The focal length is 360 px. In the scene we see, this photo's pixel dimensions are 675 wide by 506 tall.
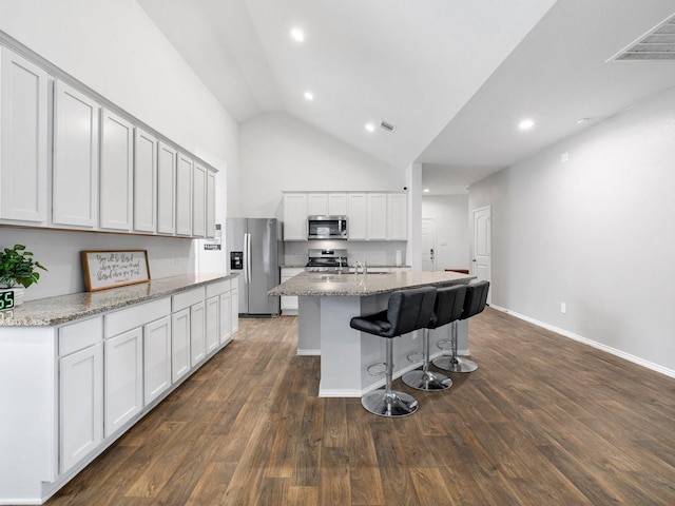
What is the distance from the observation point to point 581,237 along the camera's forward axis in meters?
4.49

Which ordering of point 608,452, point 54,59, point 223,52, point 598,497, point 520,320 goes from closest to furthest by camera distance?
point 598,497 < point 608,452 < point 54,59 < point 223,52 < point 520,320

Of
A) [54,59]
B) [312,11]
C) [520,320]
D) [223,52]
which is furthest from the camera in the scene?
[520,320]

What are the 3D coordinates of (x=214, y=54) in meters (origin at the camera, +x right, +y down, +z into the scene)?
(-1.62, -2.61, 4.71)

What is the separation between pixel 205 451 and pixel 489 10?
3371 millimetres

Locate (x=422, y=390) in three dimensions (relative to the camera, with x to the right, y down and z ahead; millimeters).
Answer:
(714, 1158, 3012)

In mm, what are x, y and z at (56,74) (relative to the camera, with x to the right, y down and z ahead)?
(-1621, -1031, 2064)

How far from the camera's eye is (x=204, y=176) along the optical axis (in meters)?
4.35

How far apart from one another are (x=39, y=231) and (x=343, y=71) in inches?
139

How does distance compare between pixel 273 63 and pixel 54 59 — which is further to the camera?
pixel 273 63

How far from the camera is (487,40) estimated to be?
2.67 m

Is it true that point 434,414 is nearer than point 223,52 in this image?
Yes

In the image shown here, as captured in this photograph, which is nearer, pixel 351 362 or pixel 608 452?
pixel 608 452

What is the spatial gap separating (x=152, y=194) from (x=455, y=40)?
2859mm

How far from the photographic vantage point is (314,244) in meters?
6.90

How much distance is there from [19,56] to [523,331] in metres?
5.72

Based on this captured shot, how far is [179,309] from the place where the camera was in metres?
2.98

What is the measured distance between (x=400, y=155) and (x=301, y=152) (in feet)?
6.56

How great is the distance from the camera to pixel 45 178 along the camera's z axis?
2.01 meters

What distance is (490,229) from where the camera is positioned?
6945mm

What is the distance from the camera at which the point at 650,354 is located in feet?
11.6

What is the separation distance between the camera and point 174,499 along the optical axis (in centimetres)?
172

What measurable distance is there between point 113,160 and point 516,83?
130 inches
